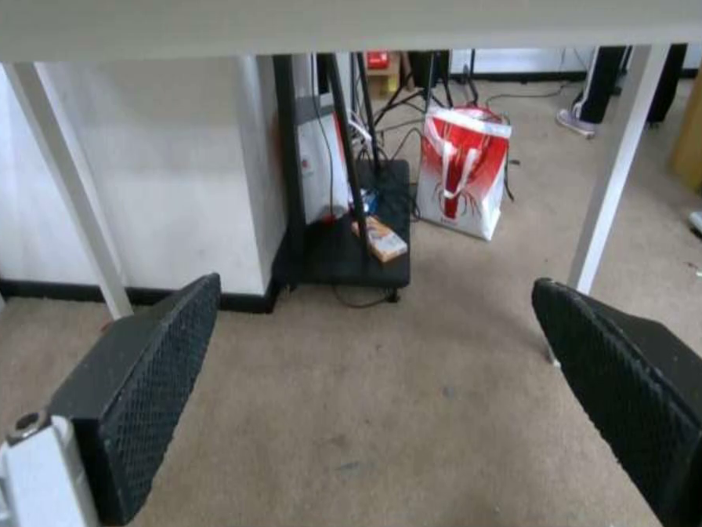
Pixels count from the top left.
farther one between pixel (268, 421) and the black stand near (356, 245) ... black stand near (356, 245)
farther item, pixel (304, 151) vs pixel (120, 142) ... pixel (304, 151)
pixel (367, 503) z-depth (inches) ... 29.1
